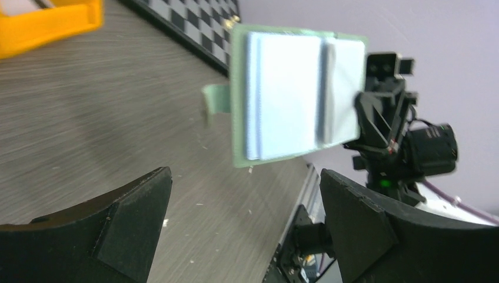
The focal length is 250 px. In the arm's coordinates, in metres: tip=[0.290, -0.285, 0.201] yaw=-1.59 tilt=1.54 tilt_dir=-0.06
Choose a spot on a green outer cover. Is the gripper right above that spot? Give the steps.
Green outer cover: at (241, 29)
Spot straight below the gripper: (92, 234)
Offset right in the image: about -0.032 m (measured parallel to the ground, though from here the point appears right of the landing spot)
Offset up in the image: about 0.088 m
Image right, in the arm's axes = (cos(yaw), sin(yaw)) = (cos(-1.59), sin(-1.59)) = (-0.019, -1.000)
Image up, in the arm's axes = (-sin(yaw), cos(yaw)) = (1.000, -0.019)
Move = offset right * image right + offset up * image up = -0.032 * (-0.019, -1.000) + 0.088 * (1.000, -0.019) = (0.089, 0.030) m
New position = tip + move = (0.290, -0.285) + (0.089, 0.030) = (0.379, -0.255) m
Length of the move = sqrt(0.089^2 + 0.030^2) = 0.094 m
Lined up (within 0.02 m)? 0.094 >= 0.02, so no
